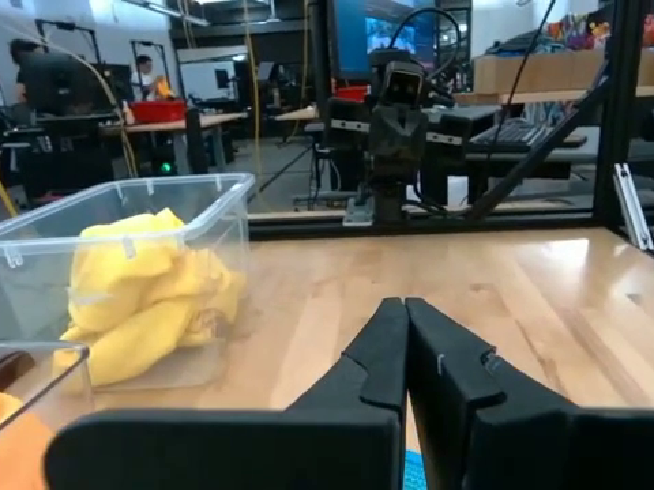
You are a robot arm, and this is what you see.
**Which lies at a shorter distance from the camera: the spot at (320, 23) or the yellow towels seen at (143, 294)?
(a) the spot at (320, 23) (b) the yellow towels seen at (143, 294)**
b

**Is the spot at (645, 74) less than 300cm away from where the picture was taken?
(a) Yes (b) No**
a

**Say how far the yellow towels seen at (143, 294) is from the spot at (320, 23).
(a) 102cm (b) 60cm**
a

